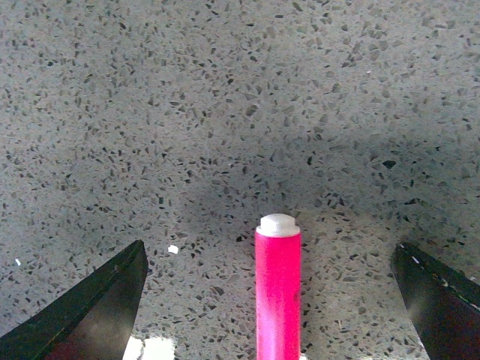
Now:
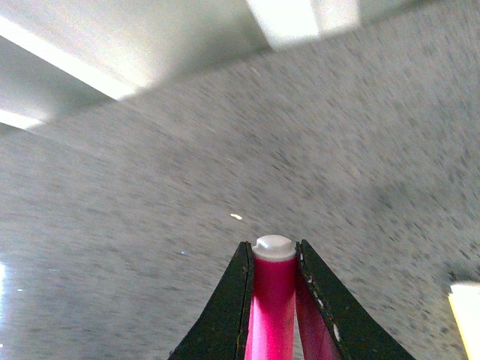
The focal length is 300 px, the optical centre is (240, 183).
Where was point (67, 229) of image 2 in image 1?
out of view
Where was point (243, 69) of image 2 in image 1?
out of view
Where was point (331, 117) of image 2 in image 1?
out of view
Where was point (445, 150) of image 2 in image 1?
out of view
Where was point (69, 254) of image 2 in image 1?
out of view
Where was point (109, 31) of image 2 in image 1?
out of view
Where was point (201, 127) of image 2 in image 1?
out of view
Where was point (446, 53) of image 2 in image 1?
out of view
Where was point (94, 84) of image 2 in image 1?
out of view
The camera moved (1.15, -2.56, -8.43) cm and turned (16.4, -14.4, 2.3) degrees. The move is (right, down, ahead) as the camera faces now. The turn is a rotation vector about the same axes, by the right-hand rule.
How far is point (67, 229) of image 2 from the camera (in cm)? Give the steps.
Match in image 1: out of view, so can't triangulate
Estimated depth ≈ 27.8 cm
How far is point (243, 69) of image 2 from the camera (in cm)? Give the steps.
Match in image 1: out of view, so can't triangulate
Estimated depth ≈ 22.6 cm
